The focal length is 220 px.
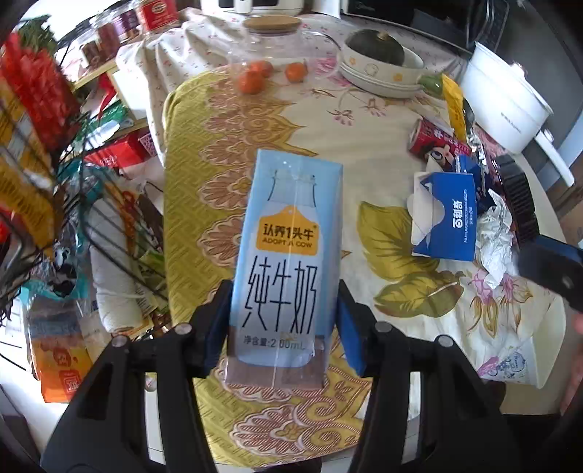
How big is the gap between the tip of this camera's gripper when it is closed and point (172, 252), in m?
0.123

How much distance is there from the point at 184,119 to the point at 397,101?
13.97 inches

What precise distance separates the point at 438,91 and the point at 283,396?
45.3 centimetres

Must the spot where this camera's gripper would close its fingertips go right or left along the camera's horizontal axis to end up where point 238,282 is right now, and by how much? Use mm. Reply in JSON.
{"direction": "left", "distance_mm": 18}

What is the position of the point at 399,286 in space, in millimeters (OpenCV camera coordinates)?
(109, 53, 182)

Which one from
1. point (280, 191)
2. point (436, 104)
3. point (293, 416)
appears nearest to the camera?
point (280, 191)

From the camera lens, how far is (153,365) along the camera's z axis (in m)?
0.062

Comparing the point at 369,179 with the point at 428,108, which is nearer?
the point at 369,179

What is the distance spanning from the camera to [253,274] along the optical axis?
0.309ft

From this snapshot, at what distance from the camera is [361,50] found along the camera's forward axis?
0.253 m

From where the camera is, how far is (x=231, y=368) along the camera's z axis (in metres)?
0.082

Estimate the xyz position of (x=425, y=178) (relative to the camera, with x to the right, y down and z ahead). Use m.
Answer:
(0.155, -0.054, 0.201)

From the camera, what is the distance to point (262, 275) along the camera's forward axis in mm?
94

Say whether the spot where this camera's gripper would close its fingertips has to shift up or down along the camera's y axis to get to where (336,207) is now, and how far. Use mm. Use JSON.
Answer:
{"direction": "up", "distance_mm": 45}

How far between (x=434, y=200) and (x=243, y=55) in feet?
0.995

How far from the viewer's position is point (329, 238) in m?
0.101

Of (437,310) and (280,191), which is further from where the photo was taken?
(437,310)

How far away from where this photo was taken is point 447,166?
219 millimetres

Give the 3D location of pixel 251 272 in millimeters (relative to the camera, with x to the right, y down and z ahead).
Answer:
(-13, 19, 94)

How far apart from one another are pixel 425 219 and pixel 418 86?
0.260m

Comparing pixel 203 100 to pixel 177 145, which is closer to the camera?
pixel 177 145

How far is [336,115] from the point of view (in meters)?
0.281

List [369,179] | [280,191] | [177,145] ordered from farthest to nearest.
1. [177,145]
2. [369,179]
3. [280,191]

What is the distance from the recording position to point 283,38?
0.218m

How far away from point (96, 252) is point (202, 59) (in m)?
0.406

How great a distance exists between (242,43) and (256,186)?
0.276 meters

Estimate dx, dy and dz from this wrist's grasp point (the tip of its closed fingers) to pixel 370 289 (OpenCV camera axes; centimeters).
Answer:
(7.8, 1.9, 5.1)
